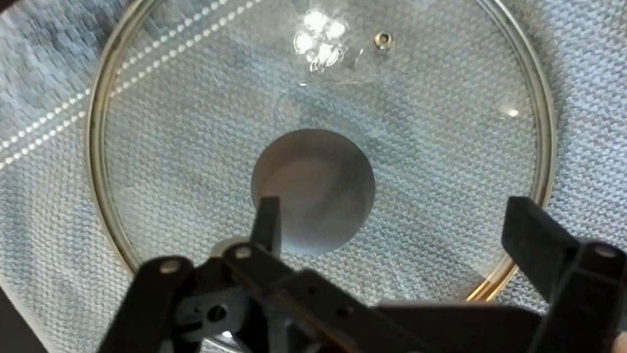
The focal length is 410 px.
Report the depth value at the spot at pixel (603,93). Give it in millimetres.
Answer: 219
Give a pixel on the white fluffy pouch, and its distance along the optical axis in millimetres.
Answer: can't see any white fluffy pouch
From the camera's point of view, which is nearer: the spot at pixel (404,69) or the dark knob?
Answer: dark knob
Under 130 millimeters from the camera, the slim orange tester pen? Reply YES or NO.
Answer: not visible
